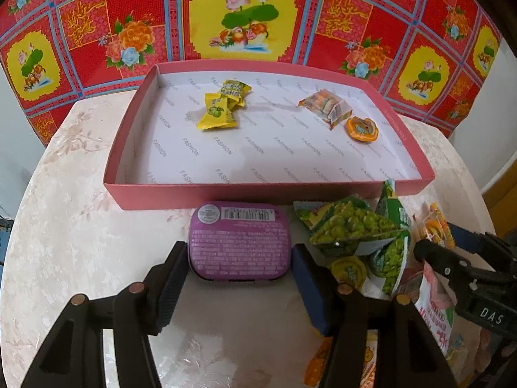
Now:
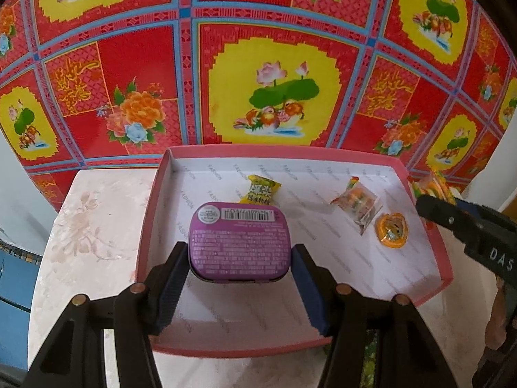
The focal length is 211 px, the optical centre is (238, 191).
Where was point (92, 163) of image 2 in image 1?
[89, 92]
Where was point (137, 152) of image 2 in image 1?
[129, 75]
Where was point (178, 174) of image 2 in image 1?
[163, 88]
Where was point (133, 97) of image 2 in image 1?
[129, 26]
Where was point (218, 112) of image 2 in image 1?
[197, 33]
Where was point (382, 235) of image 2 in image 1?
[351, 130]
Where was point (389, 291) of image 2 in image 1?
[367, 180]
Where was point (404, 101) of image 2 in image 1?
[361, 25]
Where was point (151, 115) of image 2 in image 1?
[143, 39]
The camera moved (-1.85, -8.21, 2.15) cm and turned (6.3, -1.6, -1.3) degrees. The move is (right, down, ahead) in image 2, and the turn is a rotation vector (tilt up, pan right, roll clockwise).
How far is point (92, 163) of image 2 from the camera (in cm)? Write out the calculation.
Match in image 1: (89, 92)
Lens distortion: too large to triangulate
Depth ≈ 20.8 cm
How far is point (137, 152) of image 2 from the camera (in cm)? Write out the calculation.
Match in image 1: (129, 75)
Lens distortion: too large to triangulate
Depth ≈ 20.4 cm
